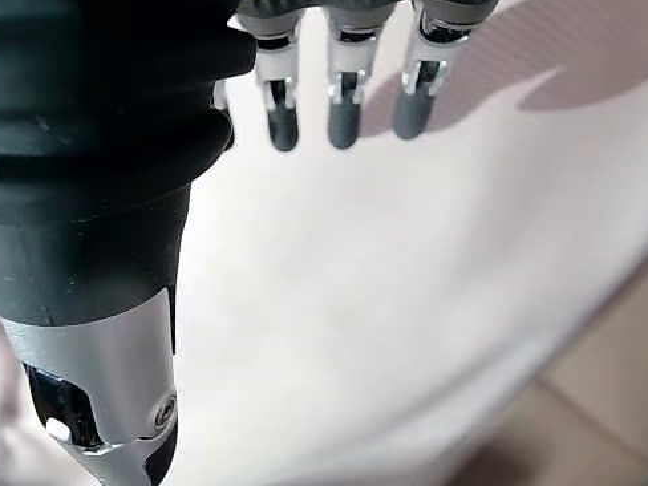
how far away is point (x=377, y=464) from the camera in this shot
A) 4.4 in
B) 19.0 in
C) 11.7 in
D) 7.1 in
=> C
How far apart are point (x=377, y=464) and point (x=214, y=142) in real space, point to point?
A) 24.6 in
B) 7.8 in
C) 16.8 in
D) 11.5 in
=> D
Compare the depth of point (x=298, y=438) and point (x=647, y=15). Which is farther?
A) point (x=647, y=15)
B) point (x=298, y=438)
=> B
What's the depth of point (x=214, y=142) in this frame?
A) 2.5 in
B) 1.2 in
=> A
Estimate depth: point (x=559, y=404).
A) 26.4 in
B) 13.0 in
=> B
the depth at point (x=120, y=478)?
A) 2.0 in
B) 1.2 in
C) 3.3 in
=> C
Say how far point (x=298, y=438) is from point (x=142, y=353).
A) 19.2 in
B) 9.2 in
=> B
